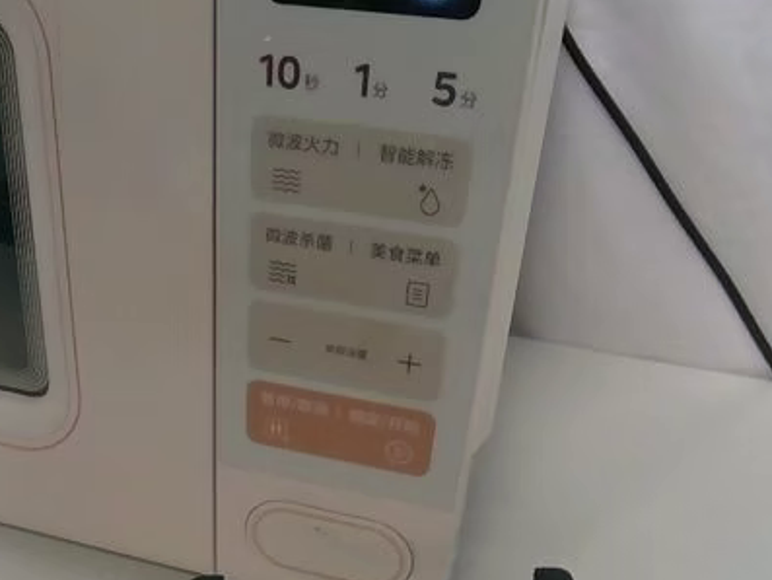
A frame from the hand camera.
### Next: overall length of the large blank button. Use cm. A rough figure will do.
6

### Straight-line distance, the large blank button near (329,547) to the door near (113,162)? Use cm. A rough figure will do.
14

